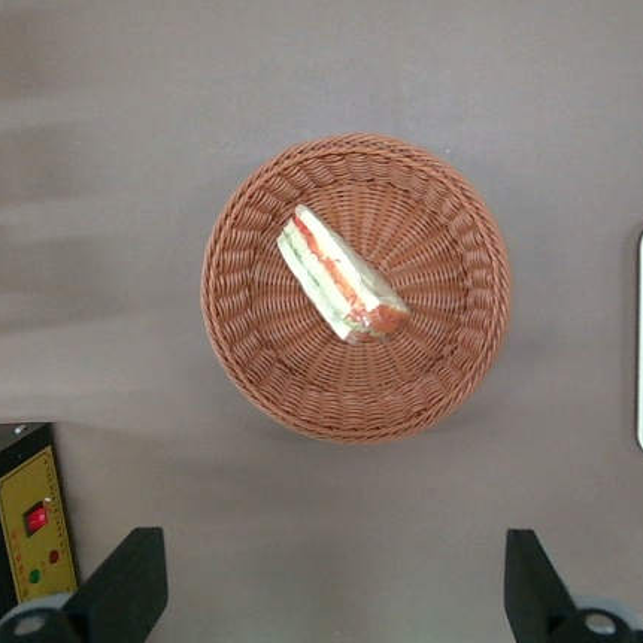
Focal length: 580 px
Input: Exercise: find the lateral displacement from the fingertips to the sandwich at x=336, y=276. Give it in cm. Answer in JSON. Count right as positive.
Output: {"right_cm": -2.6}
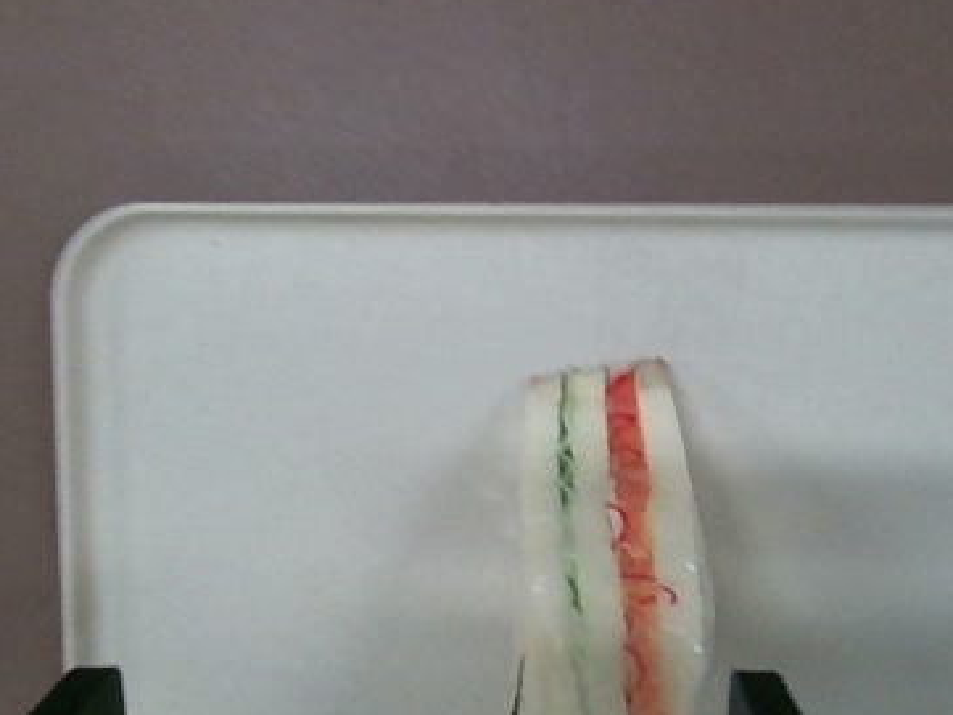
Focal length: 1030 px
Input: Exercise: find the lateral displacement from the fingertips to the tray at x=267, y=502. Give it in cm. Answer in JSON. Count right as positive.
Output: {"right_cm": -7.2}
